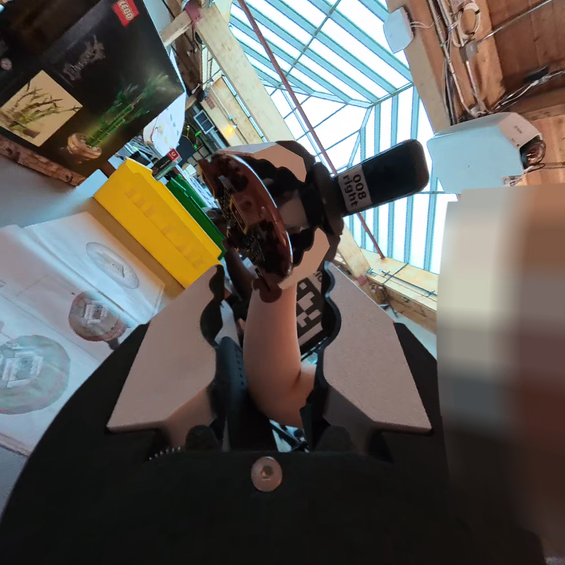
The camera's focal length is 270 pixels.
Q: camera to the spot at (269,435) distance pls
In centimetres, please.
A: About 39.2 centimetres from the camera.
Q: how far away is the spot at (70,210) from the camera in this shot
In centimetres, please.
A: Around 39.5 centimetres.
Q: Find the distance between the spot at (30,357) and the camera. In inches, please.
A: The spot at (30,357) sits about 7.4 inches away.
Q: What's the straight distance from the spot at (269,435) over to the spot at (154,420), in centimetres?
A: Estimated: 38.5 centimetres.
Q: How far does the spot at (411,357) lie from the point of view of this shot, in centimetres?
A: 7.9 centimetres or so.
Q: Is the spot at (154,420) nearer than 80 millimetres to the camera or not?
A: yes
